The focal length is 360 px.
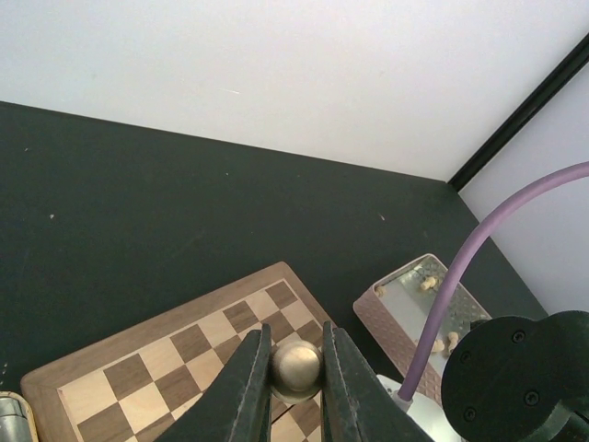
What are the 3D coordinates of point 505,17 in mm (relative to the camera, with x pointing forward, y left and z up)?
(621, -364, 358)

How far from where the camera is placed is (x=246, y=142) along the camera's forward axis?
0.680m

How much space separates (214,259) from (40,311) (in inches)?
7.34

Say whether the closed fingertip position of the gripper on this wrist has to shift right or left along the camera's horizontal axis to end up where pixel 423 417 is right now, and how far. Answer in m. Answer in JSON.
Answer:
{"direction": "right", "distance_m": 0.081}

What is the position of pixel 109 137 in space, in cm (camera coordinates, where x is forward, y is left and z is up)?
(52.4, 27.2, 12.5)

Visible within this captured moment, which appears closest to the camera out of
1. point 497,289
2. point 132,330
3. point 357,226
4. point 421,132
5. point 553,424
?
point 553,424

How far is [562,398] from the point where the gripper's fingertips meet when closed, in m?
0.097

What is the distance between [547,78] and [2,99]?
0.988 m

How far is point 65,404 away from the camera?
0.908ft

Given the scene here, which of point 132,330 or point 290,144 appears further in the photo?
point 290,144

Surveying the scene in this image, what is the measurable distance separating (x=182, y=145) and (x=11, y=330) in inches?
13.86

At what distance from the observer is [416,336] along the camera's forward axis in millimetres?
508

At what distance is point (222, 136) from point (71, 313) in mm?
403

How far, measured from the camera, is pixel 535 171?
78.9cm

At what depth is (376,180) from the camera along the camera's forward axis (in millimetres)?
761

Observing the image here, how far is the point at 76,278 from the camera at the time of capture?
1.206 feet

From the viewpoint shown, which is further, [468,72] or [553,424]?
[468,72]

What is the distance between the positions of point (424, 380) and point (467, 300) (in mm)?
175

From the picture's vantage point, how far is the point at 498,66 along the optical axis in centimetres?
70.1

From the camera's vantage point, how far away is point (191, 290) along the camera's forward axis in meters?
0.413

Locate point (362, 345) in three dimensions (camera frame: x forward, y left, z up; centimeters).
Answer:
(46.1, -8.4, -15.7)

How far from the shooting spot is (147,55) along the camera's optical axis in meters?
0.513

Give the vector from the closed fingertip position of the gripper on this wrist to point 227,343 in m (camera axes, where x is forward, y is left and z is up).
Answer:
(0.268, 0.070, -0.088)

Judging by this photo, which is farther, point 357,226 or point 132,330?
point 357,226

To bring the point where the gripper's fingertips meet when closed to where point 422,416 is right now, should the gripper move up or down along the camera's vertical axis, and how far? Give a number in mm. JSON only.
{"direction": "down", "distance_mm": 90}

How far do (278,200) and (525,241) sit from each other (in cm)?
58.3

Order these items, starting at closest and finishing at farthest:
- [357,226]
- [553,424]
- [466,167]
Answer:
1. [553,424]
2. [357,226]
3. [466,167]
